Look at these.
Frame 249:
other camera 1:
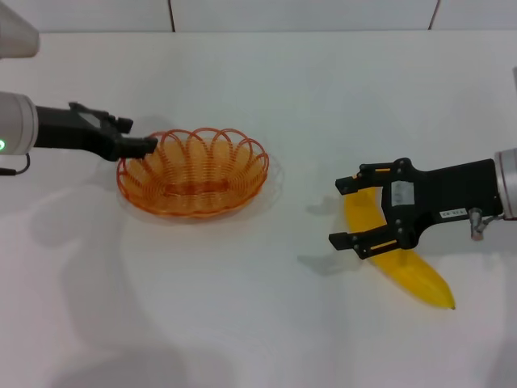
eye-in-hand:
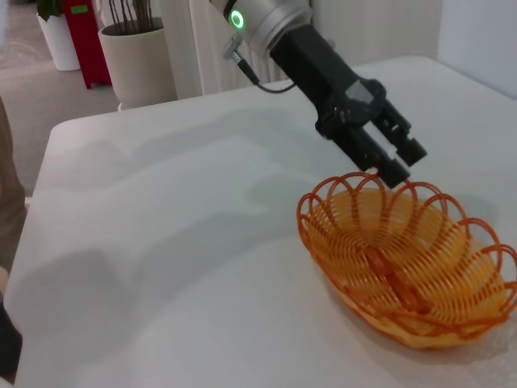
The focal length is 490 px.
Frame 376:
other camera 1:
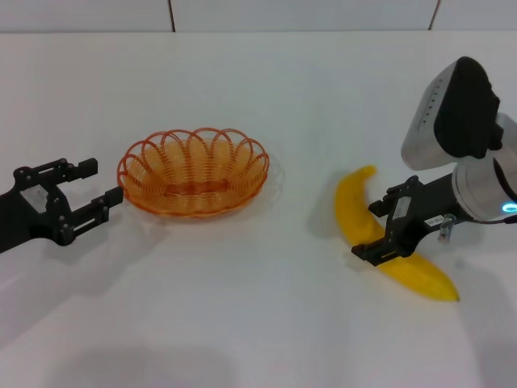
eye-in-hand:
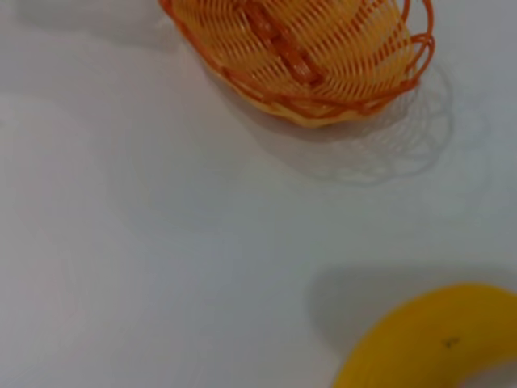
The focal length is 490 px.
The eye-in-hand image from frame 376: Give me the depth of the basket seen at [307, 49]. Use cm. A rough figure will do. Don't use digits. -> twenty-nine centimetres
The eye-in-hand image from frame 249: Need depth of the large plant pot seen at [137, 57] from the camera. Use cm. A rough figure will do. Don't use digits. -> one hundred ninety-five centimetres
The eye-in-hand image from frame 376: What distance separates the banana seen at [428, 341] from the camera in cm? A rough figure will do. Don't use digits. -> twenty centimetres
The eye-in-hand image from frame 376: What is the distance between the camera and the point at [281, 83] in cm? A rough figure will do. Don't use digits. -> twenty-eight centimetres
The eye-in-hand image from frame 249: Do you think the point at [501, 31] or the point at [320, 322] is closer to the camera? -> the point at [320, 322]
